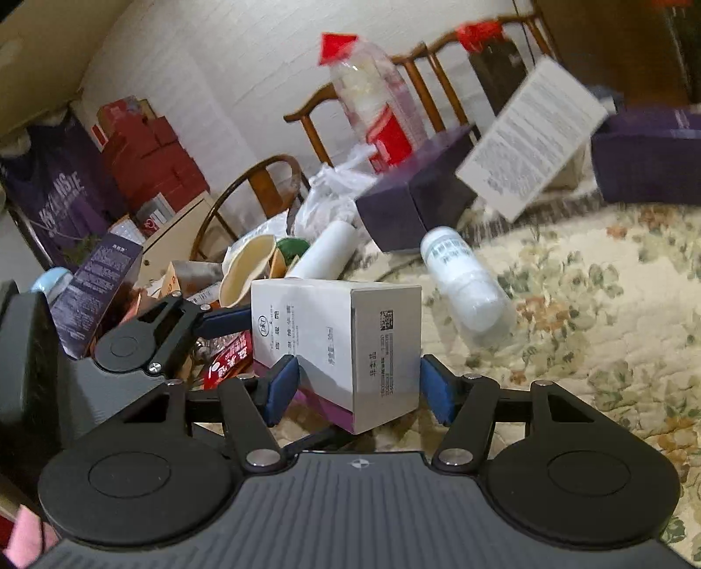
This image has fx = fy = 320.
Estimate the true distance between the floral bench at (591, 315) and pixel (543, 255). In metres, please.

0.065 m

From pixel (189, 117), how far is pixel (514, 152) in metres?

1.761 m

Depth reading at pixel (514, 152) in metres?

0.208 m

Work out how far pixel (176, 37) is from the camera's viewpoint. In metres, please.

1.101 m

